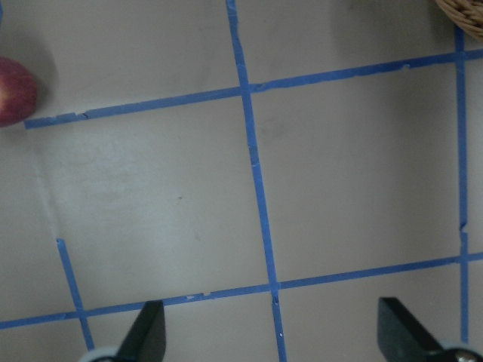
<question>my fingertips and the red speckled apple at (x=17, y=82): how far apart, in m?</question>
<answer>0.335</answer>
<question>Need to know: does aligning with the wicker basket at (x=465, y=13) require a leftward move of the jaws?</question>
<answer>no</answer>
<question>Determine, in the wrist camera frame, whether the TCP must shift up or down to point straight at the wicker basket at (x=465, y=13).</question>
<answer>up</answer>
<question>Along the approach direction, how far must the gripper still advance to reach the wicker basket at (x=465, y=13), in m?</question>
<answer>0.167</answer>
